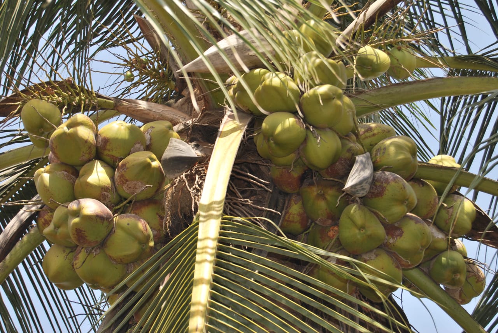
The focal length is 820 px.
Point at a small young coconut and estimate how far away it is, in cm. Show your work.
Pixel: (40, 121)
Edge pixels: (38, 99), (42, 147)
Span in pixels = sqrt((42 - 38)^2 + (147 - 99)^2) = 48 px
Real span: about 21.1 cm
Depth = focal length * real span / span in pixels = 820 * 21.1 / 48 = 360.5 cm
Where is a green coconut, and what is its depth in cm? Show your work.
Pixel: (97, 268)
Edge pixels: (74, 256), (121, 281)
Span in pixels = sqrt((121 - 74)^2 + (281 - 256)^2) = 53 px
Real span: about 21.0 cm
Depth = focal length * real span / span in pixels = 820 * 21.0 / 53 = 324.9 cm
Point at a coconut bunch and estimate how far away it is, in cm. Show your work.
Pixel: (353, 195)
Edge pixels: (231, 77), (472, 297)
Span in pixels = sqrt((472 - 231)^2 + (297 - 77)^2) = 326 px
Real span: about 131.6 cm
Depth = focal length * real span / span in pixels = 820 * 131.6 / 326 = 331.0 cm
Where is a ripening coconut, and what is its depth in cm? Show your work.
Pixel: (139, 176)
Edge pixels: (116, 188), (160, 165)
Span in pixels = sqrt((160 - 116)^2 + (188 - 165)^2) = 50 px
Real span: about 20.2 cm
Depth = focal length * real span / span in pixels = 820 * 20.2 / 50 = 331.3 cm
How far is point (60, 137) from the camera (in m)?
3.346
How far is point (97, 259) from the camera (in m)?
3.239
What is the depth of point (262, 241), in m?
2.879
